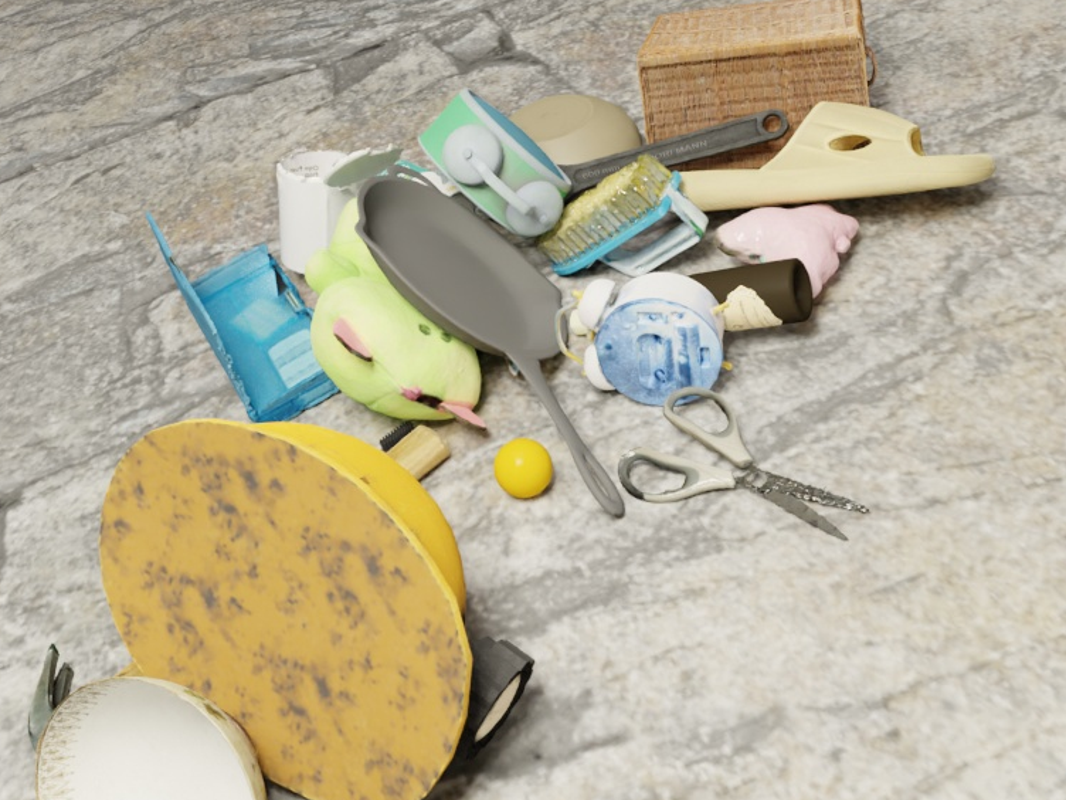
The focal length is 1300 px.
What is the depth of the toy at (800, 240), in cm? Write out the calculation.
Edges: (724, 223), (833, 276)
True span: about 9.2 cm
Apparent span = sqrt((833 - 724)^2 + (276 - 223)^2) = 121 px
Distance = focal length * true span / apparent span = 1300 * 9.2 / 121 = 98.8 cm
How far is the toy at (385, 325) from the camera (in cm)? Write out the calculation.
Edges: (332, 236), (485, 429)
True span: about 18.7 cm
Apparent span = sqrt((485 - 332)^2 + (429 - 236)^2) = 246 px
Distance = focal length * true span / apparent span = 1300 * 18.7 / 246 = 98.8 cm
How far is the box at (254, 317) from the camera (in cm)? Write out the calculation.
Edges: (148, 213), (265, 422)
True span: about 19.8 cm
Apparent span = sqrt((265 - 148)^2 + (422 - 213)^2) = 240 px
Distance = focal length * true span / apparent span = 1300 * 19.8 / 240 = 107.2 cm
